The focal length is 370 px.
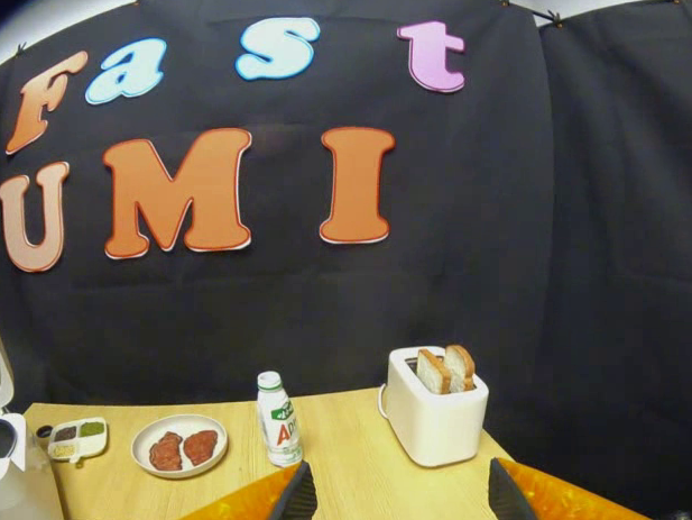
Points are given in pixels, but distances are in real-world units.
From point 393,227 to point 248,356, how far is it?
1.554ft

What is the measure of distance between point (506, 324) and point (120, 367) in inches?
40.26

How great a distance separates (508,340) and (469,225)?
0.38 meters

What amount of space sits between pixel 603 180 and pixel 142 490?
3.908 feet

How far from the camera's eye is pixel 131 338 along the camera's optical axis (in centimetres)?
74.3

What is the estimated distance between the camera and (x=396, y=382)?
566 mm

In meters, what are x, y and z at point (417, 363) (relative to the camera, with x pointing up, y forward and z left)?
(-0.190, 0.555, -0.116)

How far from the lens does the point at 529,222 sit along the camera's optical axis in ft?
2.75

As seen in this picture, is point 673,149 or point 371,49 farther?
point 371,49

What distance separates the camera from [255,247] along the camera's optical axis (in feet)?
2.48

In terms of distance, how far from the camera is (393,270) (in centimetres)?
81.3

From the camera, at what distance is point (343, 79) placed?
716 millimetres

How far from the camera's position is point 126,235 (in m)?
0.70

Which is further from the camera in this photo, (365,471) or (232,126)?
(232,126)

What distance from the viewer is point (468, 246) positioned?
2.711 ft

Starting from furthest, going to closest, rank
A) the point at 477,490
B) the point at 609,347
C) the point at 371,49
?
the point at 371,49, the point at 609,347, the point at 477,490

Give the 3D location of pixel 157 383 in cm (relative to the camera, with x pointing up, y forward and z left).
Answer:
(-32.7, 76.7, 48.8)

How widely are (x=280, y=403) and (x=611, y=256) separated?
76.7 centimetres

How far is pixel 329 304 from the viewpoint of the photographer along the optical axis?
31.63 inches

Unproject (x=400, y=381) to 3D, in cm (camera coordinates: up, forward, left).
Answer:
(-21.9, 54.0, -8.6)

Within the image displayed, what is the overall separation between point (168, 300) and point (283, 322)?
276 millimetres

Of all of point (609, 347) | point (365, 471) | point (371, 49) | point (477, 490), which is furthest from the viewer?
point (371, 49)

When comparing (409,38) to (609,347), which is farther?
(409,38)
